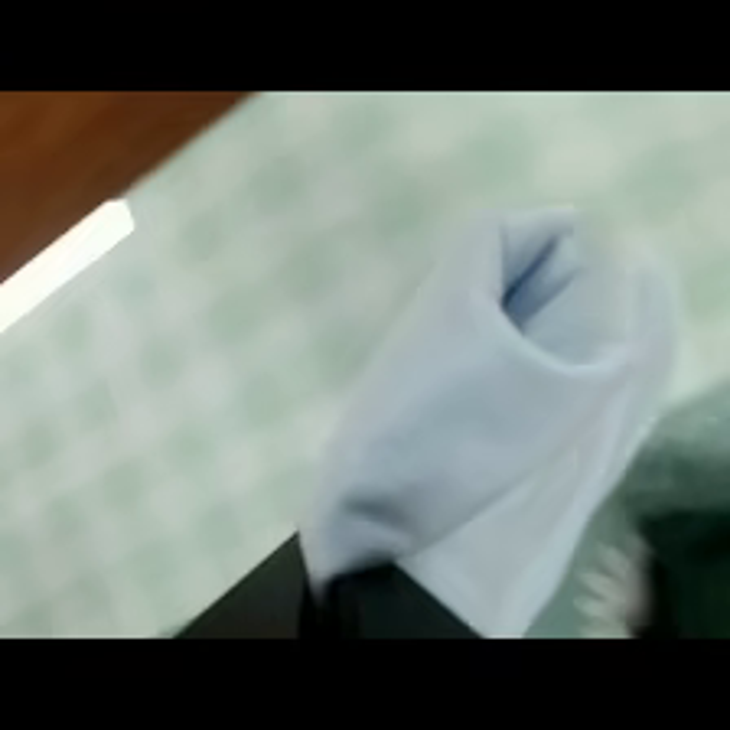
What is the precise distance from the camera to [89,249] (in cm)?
69.7

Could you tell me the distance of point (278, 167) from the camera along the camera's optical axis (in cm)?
61.0

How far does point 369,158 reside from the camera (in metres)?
0.58

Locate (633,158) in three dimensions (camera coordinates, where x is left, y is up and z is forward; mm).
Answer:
(-209, 164, 495)

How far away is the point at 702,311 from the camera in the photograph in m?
0.48

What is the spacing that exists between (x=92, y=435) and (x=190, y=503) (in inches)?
4.83

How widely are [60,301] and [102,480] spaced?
17.6 centimetres

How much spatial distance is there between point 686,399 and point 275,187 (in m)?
0.35

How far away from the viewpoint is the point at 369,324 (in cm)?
57.9

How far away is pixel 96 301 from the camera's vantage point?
2.275 ft

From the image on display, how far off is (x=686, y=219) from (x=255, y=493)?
1.238 feet

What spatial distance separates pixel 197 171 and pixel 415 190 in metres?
0.20

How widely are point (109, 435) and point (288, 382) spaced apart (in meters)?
0.19

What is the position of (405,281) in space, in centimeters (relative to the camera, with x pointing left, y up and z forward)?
(-6.7, 9.4, 56.7)

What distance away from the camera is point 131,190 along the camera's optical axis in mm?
674

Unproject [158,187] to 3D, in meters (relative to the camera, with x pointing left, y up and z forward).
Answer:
(0.140, 0.193, 0.660)

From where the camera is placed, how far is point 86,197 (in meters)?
0.69

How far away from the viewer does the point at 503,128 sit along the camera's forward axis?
0.53 meters
